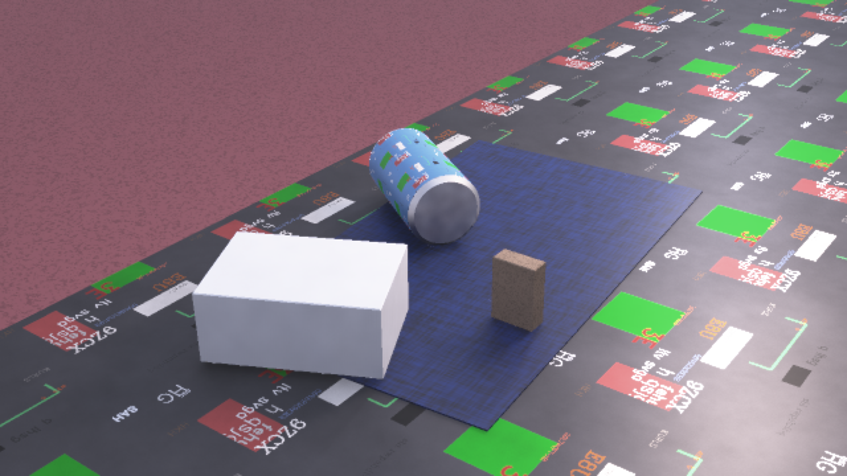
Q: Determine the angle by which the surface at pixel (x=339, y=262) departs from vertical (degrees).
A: 90
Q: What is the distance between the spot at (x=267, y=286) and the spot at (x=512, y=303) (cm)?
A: 18
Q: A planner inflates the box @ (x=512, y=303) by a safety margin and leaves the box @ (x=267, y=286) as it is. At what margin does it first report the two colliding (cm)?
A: 7
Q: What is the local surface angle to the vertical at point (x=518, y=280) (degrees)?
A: 0
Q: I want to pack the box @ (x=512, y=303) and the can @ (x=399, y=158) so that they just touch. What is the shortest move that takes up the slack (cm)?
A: 11
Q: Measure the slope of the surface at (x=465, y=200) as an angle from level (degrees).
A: 90
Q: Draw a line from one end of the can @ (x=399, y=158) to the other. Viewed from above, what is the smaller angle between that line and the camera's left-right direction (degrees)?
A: 70
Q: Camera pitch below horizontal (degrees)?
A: 28
